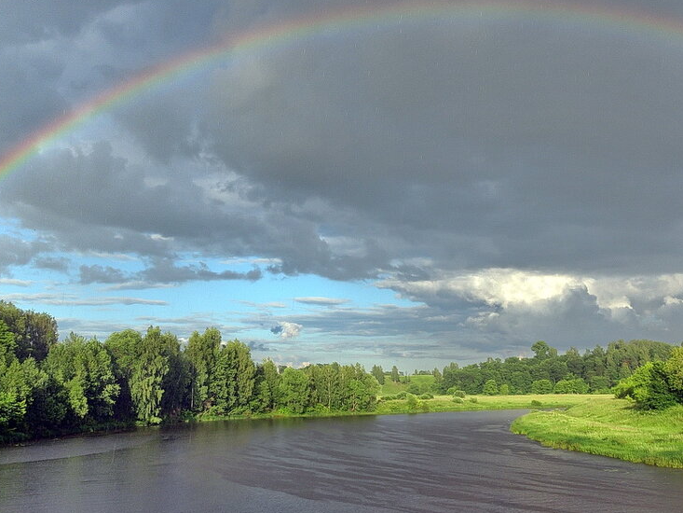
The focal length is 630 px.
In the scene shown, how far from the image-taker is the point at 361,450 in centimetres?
6030

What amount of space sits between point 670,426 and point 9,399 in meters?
66.3

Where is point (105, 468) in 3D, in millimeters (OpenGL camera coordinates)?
(-17445, -15779, -48288)

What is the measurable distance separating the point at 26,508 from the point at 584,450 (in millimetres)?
44262

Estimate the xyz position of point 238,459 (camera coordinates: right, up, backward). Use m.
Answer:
(-8.65, -17.15, -54.18)

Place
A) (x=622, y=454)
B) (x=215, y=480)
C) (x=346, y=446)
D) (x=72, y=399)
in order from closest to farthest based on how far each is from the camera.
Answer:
(x=215, y=480)
(x=622, y=454)
(x=346, y=446)
(x=72, y=399)

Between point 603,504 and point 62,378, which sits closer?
point 603,504

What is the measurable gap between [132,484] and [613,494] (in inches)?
1133

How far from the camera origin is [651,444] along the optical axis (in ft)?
172

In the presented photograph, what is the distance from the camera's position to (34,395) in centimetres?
7209

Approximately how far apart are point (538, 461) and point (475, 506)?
19965 mm

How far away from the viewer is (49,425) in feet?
255

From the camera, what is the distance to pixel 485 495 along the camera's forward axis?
113ft

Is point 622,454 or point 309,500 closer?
point 309,500

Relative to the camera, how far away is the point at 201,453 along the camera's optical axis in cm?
5892

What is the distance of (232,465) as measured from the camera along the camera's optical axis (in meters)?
49.8

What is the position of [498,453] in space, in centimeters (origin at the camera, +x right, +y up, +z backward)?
(1397, -1751, -5544)

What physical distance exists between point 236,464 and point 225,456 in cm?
651

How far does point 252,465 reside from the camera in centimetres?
4961

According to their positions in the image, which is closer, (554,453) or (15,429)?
(554,453)

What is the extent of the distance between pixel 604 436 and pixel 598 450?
294 inches

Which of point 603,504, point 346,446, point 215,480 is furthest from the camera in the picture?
point 346,446

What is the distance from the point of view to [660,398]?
77.2 m
